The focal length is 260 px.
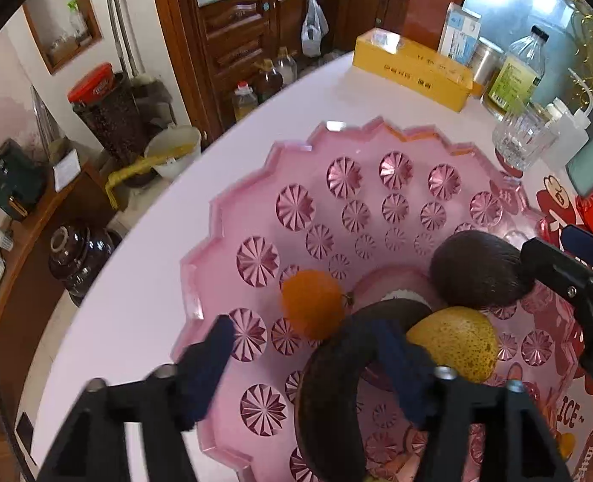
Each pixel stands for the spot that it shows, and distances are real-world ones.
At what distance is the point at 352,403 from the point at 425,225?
0.146m

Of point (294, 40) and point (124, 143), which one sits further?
point (294, 40)

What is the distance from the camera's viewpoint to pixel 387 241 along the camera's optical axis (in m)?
0.195

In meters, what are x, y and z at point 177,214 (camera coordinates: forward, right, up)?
(0.214, -0.104, 0.024)

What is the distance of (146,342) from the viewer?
0.166 m

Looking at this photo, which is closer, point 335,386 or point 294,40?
point 335,386

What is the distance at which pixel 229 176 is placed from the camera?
0.232 metres

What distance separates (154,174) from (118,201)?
22.5 cm

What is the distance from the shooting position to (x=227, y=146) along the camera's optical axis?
248mm

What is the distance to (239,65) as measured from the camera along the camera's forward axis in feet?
3.378

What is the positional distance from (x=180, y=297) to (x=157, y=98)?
1156 mm

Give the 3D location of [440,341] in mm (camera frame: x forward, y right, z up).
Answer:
(114, 75, -52)

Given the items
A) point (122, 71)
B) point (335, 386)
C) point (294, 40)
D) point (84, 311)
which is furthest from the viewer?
point (294, 40)

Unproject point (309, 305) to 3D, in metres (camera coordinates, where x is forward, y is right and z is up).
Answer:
(0.135, 0.007, -0.034)

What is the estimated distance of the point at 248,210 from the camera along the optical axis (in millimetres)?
148

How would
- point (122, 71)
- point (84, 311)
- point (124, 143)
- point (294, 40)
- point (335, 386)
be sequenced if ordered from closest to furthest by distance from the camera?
point (335, 386) < point (84, 311) < point (122, 71) < point (124, 143) < point (294, 40)

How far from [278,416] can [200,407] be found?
0.067 m

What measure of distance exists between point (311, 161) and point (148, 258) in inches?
6.01

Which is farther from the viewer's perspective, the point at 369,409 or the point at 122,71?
the point at 122,71

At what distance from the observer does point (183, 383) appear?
6.7cm

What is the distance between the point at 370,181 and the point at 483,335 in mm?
130

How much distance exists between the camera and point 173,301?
0.181 metres

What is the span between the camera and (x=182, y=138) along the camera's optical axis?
1055mm
